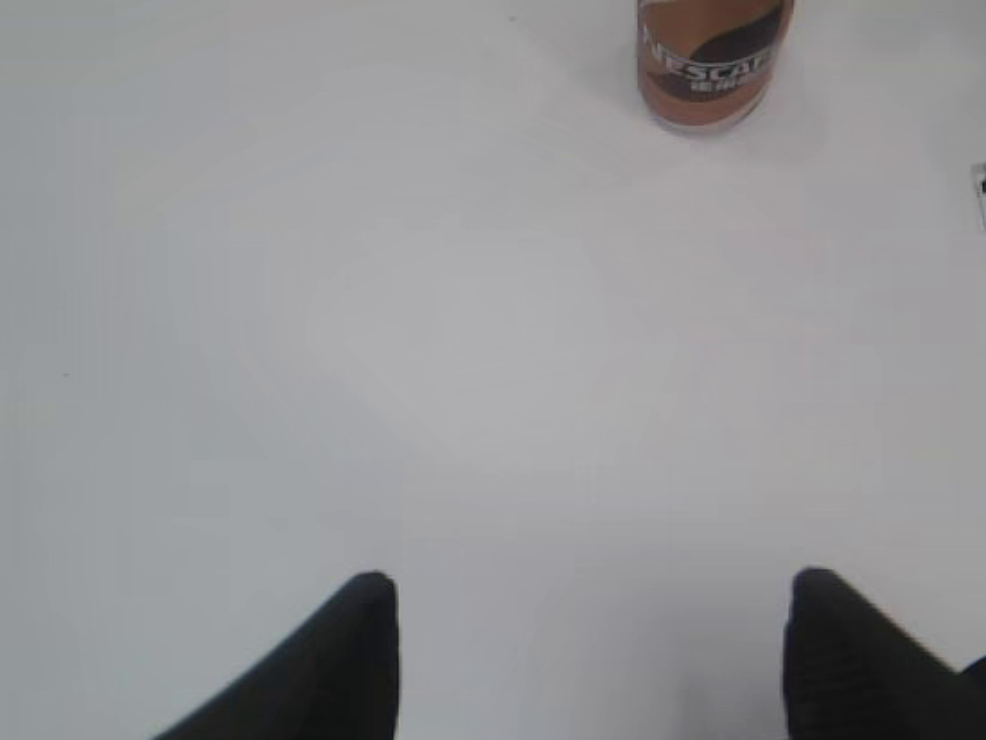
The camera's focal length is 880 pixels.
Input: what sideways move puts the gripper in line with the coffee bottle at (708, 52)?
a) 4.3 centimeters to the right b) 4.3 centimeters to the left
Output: a
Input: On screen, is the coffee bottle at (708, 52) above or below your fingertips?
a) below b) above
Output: b
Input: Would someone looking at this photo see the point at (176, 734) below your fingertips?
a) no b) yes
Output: b
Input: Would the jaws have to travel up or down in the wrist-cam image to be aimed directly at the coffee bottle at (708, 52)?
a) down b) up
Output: b
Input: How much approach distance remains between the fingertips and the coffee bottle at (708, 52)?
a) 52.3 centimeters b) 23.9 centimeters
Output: b
